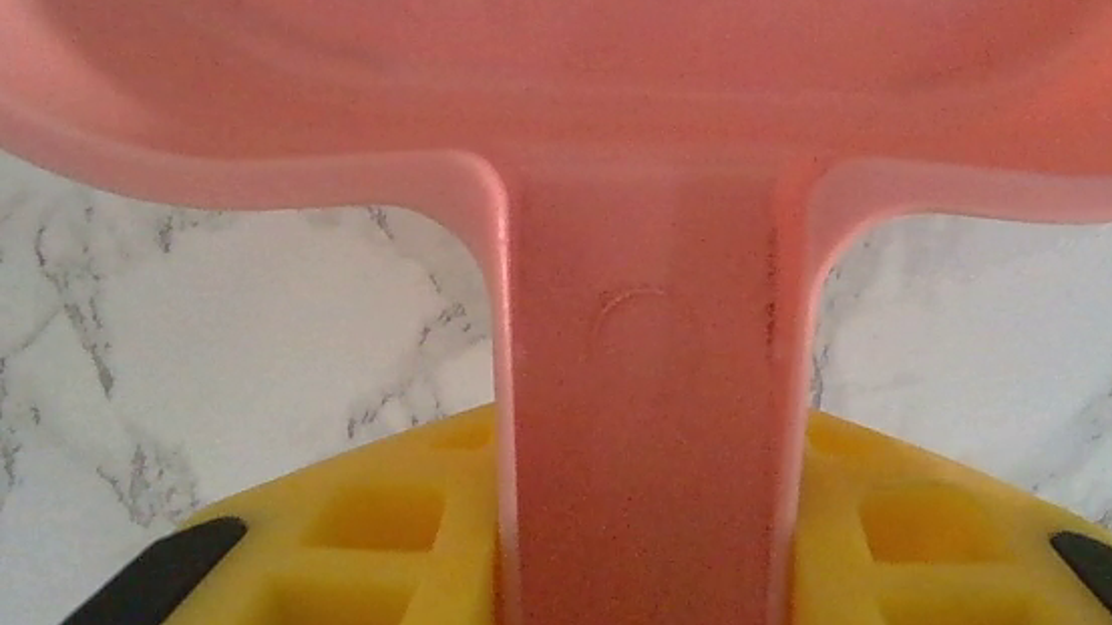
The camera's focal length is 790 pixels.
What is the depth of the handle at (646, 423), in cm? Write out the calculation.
True size: about 2.5 cm
Endpoints: (500, 421), (800, 426)
Size in pixels = sqrt((800 - 500)^2 + (426 - 421)^2) = 300 px
Depth = focal length * true size / size in pixels = 790 * 2.5 / 300 = 6.6 cm
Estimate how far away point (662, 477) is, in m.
0.067
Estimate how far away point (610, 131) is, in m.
0.086
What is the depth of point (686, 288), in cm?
6.3
